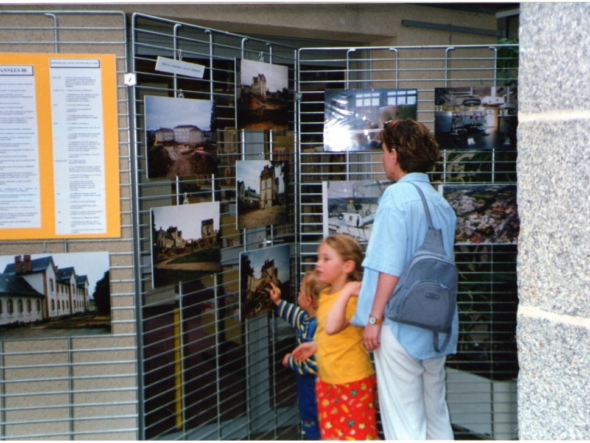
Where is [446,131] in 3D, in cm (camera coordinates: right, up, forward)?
(75, 44, 309)

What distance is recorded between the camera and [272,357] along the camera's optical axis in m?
3.52

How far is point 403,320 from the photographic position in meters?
2.35

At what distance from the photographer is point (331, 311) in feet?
8.63

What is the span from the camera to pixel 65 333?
7.94 ft

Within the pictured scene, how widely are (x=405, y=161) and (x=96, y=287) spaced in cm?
134

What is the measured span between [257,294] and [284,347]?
0.70 metres

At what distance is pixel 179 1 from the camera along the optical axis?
199 centimetres

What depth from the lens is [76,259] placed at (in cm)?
241

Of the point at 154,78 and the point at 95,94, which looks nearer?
the point at 95,94

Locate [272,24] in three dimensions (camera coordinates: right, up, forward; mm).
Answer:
(-129, 1134, 3589)

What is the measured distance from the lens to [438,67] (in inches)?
169

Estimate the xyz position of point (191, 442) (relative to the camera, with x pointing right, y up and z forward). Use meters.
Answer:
(-0.39, -0.83, 2.34)

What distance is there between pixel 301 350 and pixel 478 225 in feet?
3.59

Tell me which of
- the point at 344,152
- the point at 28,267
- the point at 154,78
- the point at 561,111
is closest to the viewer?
the point at 561,111

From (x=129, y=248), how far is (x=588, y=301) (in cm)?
200

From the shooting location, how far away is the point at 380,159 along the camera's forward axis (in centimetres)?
407

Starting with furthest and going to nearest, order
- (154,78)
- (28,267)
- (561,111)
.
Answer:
(154,78) → (28,267) → (561,111)

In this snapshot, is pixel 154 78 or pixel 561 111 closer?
pixel 561 111

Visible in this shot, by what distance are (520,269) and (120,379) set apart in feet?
6.64

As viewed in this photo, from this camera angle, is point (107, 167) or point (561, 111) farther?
point (107, 167)

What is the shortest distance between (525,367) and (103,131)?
1.78 m

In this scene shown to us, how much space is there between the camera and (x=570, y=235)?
3.64 ft
